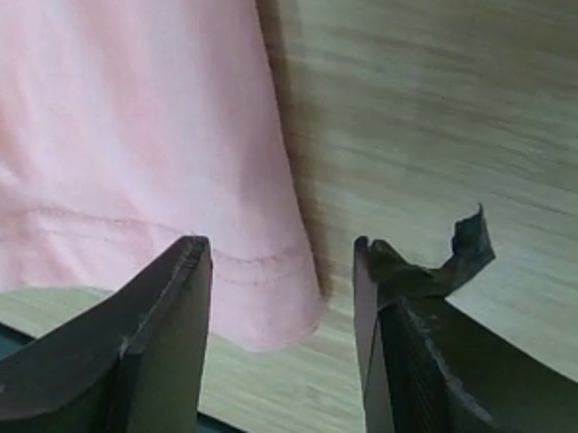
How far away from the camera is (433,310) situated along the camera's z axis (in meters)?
0.103

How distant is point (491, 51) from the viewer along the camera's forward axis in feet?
0.461

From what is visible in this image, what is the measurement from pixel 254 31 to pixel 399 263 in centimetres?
6.1

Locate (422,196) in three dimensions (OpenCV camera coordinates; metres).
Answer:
(0.029, -0.005, 0.167)

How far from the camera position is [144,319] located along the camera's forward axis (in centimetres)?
9.7

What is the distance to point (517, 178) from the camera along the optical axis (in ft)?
0.505

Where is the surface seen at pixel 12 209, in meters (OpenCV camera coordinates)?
(-0.081, -0.002, 0.223)

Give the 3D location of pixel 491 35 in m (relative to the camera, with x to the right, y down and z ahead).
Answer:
(0.038, -0.034, 0.139)

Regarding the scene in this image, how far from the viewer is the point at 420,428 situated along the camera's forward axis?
8.0cm

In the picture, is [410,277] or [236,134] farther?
[236,134]

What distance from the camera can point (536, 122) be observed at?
0.145 metres

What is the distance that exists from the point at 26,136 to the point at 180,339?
0.410 feet

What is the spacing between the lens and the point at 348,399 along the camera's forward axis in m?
0.218

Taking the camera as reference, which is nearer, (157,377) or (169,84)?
(157,377)

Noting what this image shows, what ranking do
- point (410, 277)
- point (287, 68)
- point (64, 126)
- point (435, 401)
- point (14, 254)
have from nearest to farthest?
1. point (435, 401)
2. point (410, 277)
3. point (287, 68)
4. point (64, 126)
5. point (14, 254)

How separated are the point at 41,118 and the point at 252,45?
7.6 cm

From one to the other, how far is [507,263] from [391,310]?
0.069 meters

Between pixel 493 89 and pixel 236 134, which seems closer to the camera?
pixel 493 89

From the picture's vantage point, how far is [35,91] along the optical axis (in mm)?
199

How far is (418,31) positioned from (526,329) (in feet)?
0.246

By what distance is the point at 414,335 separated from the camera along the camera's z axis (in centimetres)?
9.4

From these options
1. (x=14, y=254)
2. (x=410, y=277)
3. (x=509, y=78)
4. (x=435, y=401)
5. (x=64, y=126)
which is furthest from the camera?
(x=14, y=254)

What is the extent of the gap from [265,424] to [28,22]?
0.140 m
